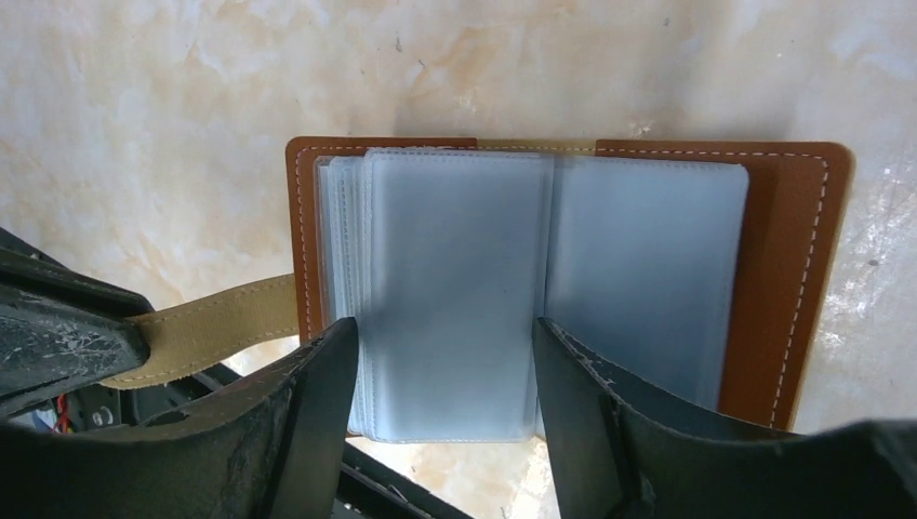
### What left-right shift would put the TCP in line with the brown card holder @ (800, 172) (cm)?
right: 8.8

